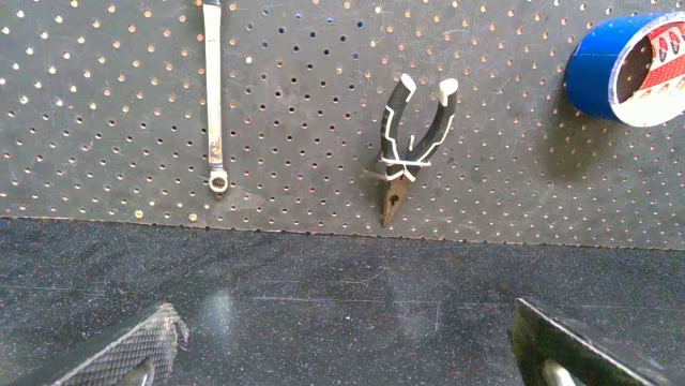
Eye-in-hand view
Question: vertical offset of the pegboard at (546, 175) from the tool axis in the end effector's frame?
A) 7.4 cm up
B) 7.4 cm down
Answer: B

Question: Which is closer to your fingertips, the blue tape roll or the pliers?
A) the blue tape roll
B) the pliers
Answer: B

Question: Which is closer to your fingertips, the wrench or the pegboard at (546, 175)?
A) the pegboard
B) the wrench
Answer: B

